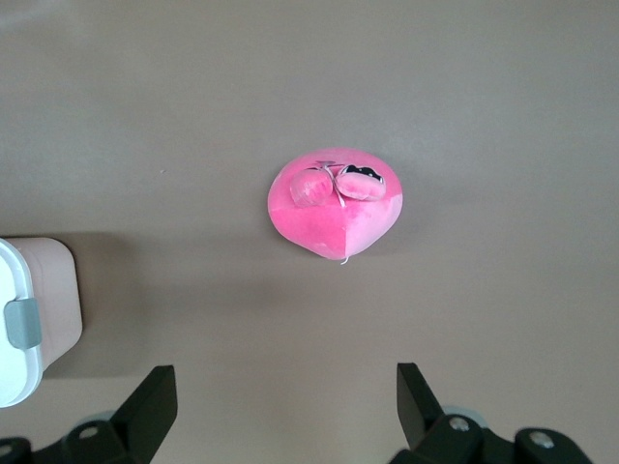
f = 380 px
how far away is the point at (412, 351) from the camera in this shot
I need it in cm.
62.7

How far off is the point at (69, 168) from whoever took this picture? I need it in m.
0.604

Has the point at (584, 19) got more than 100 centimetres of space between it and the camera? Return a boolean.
False

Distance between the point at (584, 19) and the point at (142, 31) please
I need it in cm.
66.4

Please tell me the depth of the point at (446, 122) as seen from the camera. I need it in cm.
57.5

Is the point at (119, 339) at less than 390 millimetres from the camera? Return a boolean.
False

